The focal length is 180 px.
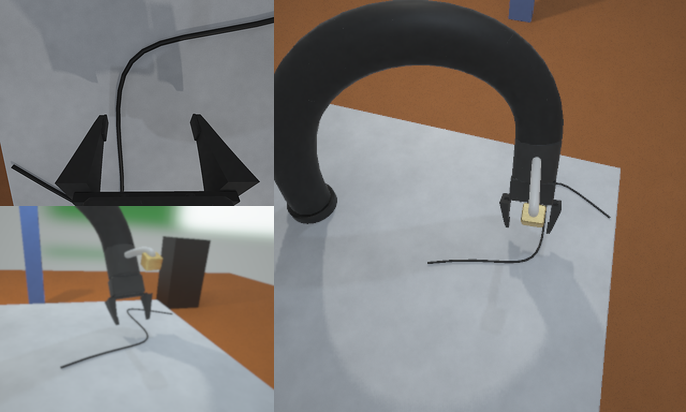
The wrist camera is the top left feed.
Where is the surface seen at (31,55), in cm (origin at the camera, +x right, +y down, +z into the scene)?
(-9.6, -4.3, 15.9)

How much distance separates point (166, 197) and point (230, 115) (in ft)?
0.364

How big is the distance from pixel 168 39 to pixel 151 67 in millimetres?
27

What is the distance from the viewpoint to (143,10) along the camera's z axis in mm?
140

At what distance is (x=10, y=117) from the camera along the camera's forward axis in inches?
7.18

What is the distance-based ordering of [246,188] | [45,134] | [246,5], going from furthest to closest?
[45,134] → [246,5] → [246,188]

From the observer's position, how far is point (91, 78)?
16.2 cm

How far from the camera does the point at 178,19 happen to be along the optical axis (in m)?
0.140

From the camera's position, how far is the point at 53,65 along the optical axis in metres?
0.161

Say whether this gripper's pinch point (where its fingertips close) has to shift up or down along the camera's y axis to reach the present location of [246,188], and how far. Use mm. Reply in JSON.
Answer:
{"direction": "down", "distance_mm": 35}

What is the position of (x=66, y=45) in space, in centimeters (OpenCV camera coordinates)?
(-6.2, -5.0, 15.4)

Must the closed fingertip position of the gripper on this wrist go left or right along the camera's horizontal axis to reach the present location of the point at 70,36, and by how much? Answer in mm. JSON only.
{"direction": "left", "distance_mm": 68}

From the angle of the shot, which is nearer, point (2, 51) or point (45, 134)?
point (2, 51)

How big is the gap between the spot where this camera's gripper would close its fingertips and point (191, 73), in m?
0.055

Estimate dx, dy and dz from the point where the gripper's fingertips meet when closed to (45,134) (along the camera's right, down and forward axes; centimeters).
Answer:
(-10.7, 2.1, 4.2)

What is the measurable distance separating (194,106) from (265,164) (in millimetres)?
97

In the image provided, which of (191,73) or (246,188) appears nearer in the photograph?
(246,188)

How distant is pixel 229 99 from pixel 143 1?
4.39 inches

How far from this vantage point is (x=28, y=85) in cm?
16.9

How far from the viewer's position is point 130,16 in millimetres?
143

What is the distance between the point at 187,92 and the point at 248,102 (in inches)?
2.18

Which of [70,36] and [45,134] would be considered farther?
[45,134]

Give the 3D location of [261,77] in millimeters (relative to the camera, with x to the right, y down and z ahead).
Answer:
(107, -22, 150)

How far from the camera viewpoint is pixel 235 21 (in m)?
0.138

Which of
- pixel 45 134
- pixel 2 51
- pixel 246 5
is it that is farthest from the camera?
pixel 45 134

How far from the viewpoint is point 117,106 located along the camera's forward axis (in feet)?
0.539

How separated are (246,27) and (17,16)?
0.618 ft
